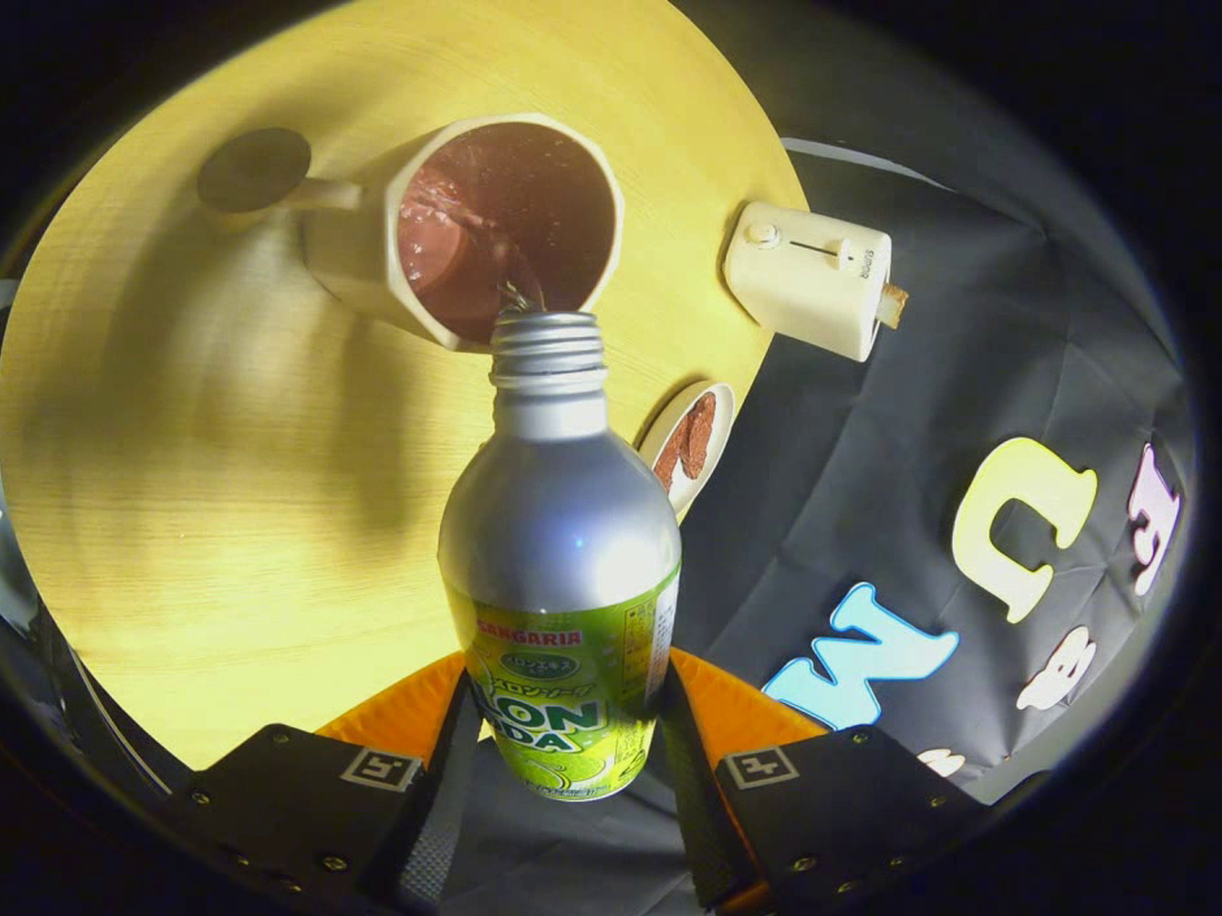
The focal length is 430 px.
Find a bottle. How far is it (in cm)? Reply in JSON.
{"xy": [557, 528], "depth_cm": 8.6}
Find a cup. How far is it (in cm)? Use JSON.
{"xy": [424, 210], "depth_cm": 16.3}
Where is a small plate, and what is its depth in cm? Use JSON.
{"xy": [685, 485], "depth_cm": 55.6}
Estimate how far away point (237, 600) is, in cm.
20.7
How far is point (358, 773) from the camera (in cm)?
6.0
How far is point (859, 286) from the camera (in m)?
0.287
